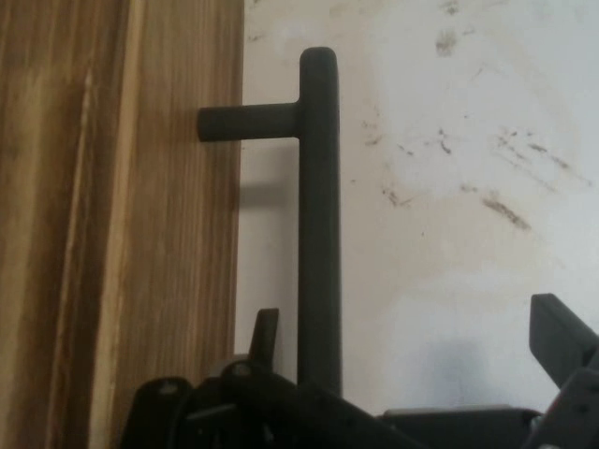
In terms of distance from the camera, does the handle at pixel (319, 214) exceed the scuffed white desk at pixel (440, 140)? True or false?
false

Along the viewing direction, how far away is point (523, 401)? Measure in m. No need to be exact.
That's 0.24 meters.

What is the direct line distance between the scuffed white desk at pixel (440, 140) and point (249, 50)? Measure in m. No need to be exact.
Approximately 0.11 meters.

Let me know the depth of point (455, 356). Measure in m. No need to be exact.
Looks like 0.25 meters.

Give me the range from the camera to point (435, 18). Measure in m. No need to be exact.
Looks like 0.29 meters.

